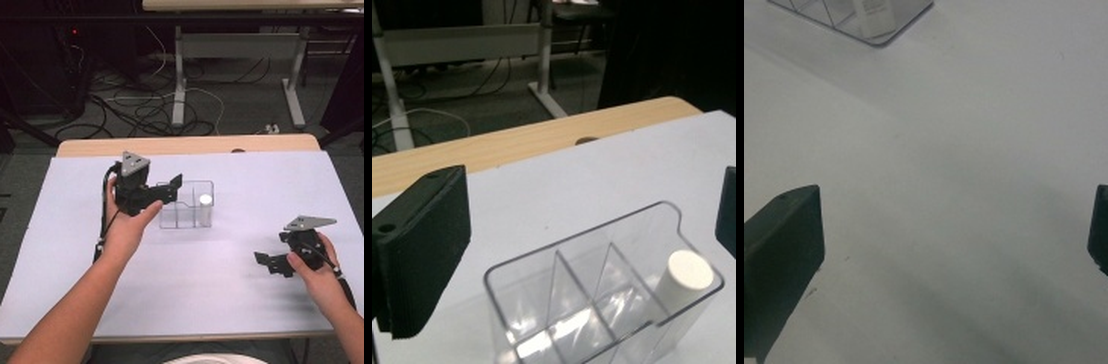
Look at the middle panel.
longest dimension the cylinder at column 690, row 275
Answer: 0.036 meters
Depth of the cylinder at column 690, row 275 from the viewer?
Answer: 0.192 meters
